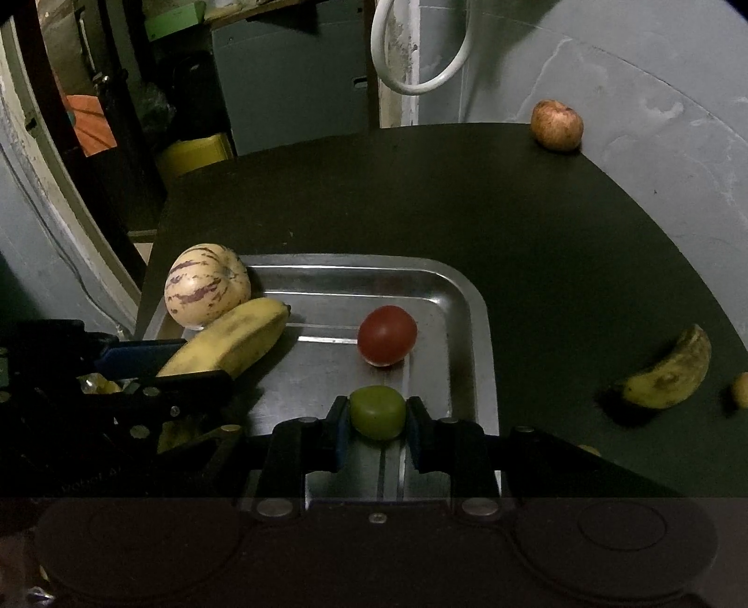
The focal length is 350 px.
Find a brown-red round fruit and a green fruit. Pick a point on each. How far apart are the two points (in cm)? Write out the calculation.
Brown-red round fruit: at (388, 334), depth ≈ 17.2 cm
Green fruit: at (377, 408), depth ≈ 13.9 cm
Difference across the image ≈ 2.9 cm
Depth difference = 17.2 - 13.9 = 3.3 cm
Total distance = sqrt(difference across the image^2 + depth difference^2) = sqrt(2.9^2 + 3.3^2) = 4.4 cm
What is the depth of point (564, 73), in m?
0.314
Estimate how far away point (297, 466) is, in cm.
7.4
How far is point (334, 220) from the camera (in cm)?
26.4
